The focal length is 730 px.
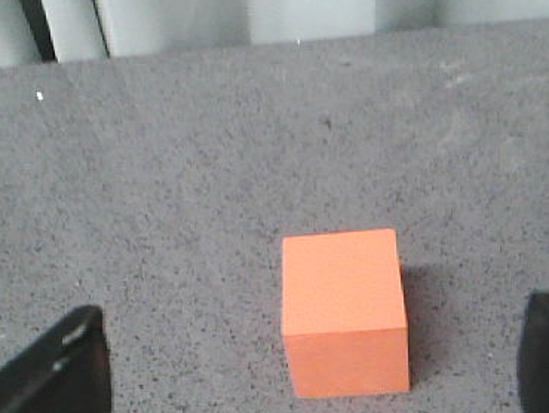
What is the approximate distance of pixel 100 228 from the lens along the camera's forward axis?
49.1 centimetres

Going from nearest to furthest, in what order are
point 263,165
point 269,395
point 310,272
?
point 310,272, point 269,395, point 263,165

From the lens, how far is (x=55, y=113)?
579 mm

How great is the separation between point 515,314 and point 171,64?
0.347 metres

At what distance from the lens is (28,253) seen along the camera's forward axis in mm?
483

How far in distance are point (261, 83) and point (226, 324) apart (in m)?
0.224

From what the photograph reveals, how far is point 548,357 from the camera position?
0.102 meters

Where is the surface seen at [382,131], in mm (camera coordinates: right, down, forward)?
(78, -54, 524)

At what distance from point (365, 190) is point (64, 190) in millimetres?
210

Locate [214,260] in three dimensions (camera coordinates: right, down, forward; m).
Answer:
(-0.037, 0.033, 0.460)

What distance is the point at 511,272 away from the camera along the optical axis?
428 millimetres

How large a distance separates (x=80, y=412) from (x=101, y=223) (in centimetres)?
40.3

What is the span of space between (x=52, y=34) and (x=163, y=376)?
0.338 m

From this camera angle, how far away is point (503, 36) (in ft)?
1.916

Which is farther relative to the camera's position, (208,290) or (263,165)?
(263,165)

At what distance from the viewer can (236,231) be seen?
1.559ft

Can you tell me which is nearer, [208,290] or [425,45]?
[208,290]

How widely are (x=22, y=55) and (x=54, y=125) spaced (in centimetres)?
10.4

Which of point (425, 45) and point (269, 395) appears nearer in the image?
point (269, 395)

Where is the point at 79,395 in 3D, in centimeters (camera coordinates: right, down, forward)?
(-2.5, 2.5, 10.0)

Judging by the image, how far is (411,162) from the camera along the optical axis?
1.634 ft

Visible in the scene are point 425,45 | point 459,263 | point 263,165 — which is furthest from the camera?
point 425,45

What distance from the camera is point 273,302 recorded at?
0.434 m
